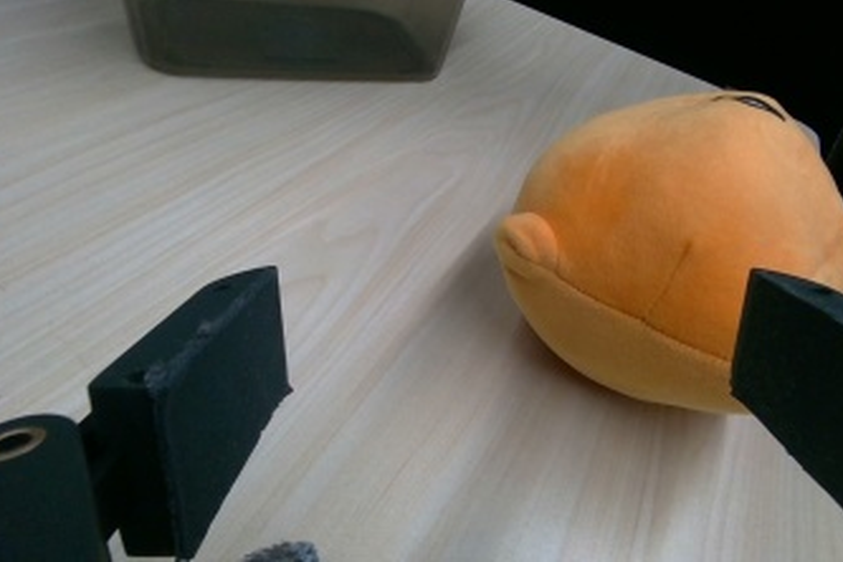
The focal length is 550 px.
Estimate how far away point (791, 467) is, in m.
0.22
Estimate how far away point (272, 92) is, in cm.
33.4
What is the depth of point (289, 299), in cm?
22.4
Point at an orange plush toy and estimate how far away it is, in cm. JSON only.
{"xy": [679, 196], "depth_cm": 17.2}
